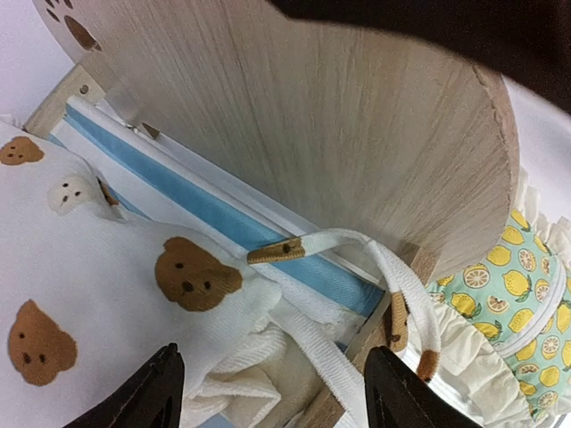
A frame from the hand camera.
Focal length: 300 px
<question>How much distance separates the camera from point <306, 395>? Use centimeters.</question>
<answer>13.3 centimeters, roughly.</answer>
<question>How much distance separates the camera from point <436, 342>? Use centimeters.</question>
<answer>12.4 centimeters, roughly.</answer>
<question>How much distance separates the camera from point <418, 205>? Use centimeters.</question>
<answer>11.1 centimeters, roughly.</answer>
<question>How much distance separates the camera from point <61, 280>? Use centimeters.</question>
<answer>11.1 centimeters, roughly.</answer>
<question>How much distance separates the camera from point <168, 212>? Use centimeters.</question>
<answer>19.2 centimeters, roughly.</answer>
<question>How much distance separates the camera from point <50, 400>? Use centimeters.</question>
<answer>8.1 centimeters, roughly.</answer>
